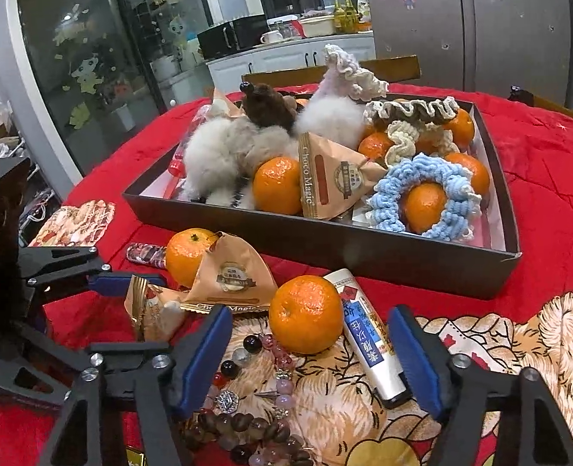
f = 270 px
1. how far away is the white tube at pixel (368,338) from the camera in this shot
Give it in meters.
0.11
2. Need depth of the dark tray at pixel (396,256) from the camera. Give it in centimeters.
12
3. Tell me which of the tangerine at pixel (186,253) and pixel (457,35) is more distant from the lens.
pixel (457,35)
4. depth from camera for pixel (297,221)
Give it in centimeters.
14
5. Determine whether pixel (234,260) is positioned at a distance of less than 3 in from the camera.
No.
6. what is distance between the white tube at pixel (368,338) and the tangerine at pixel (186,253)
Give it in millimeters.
114
